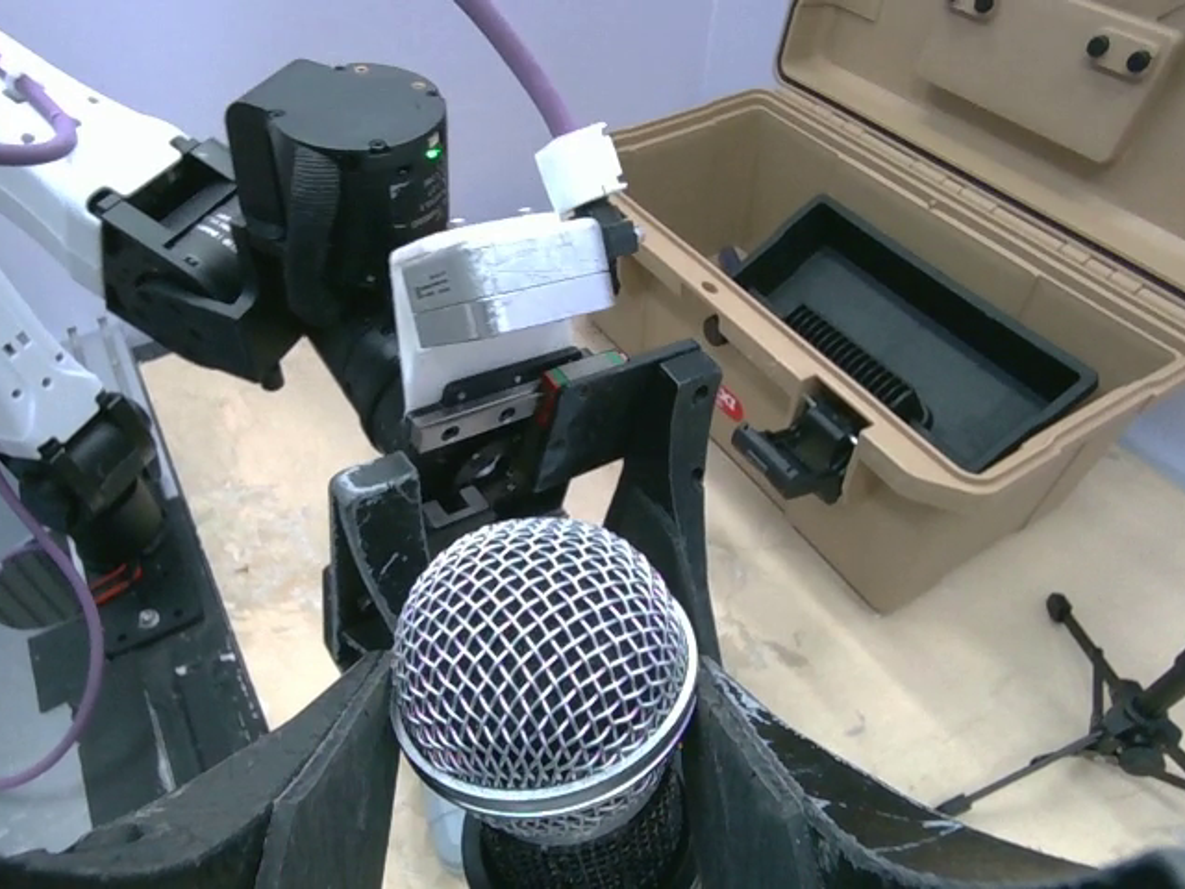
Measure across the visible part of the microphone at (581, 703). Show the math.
Physical size ≈ 4.7 cm
Opposite edges: (393, 697), (691, 707)
Apparent size = sqrt((691 - 393)^2 + (707 - 697)^2) = 298 px
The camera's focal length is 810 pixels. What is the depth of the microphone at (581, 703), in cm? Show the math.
Depth = focal length * physical size / apparent size = 810 * 4.7 / 298 = 12.8 cm
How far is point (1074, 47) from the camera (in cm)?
54.9
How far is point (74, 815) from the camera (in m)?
0.475
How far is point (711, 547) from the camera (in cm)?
58.0
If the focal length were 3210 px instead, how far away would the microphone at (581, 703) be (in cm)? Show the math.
Depth = focal length * physical size / apparent size = 3210 * 4.7 / 298 = 50.6 cm
